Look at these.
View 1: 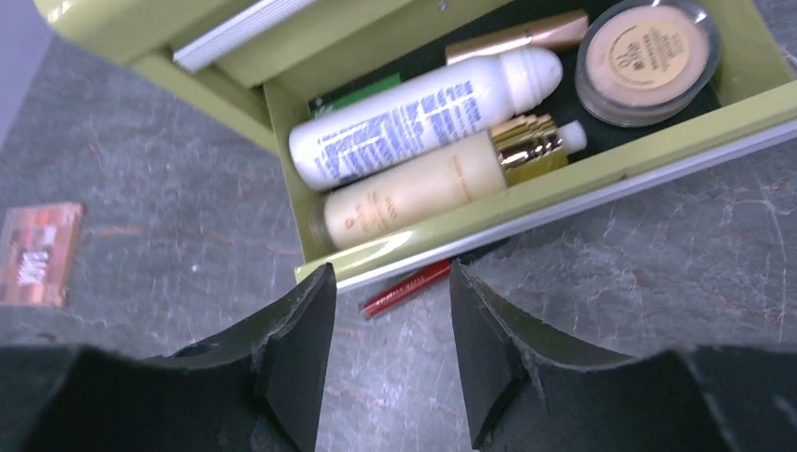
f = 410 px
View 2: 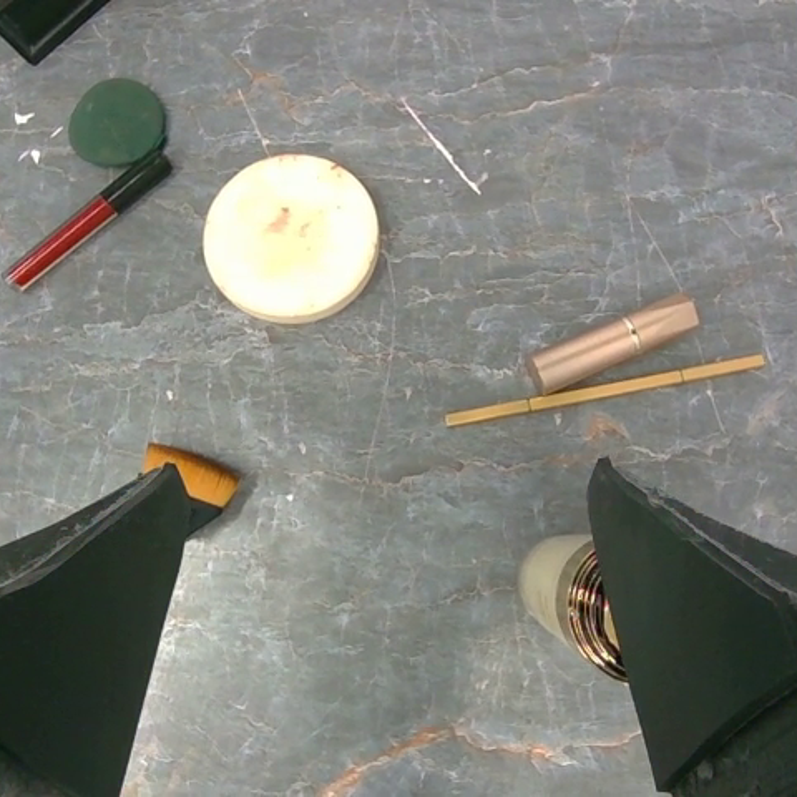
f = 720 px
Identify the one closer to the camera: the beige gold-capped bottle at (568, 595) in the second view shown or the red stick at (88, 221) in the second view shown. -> The beige gold-capped bottle
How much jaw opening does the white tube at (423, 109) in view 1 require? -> Roughly 40 mm
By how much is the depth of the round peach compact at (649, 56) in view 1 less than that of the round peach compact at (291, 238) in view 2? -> 156 mm
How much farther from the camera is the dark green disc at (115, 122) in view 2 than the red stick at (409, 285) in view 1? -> 128 mm
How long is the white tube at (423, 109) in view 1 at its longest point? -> Roughly 157 mm
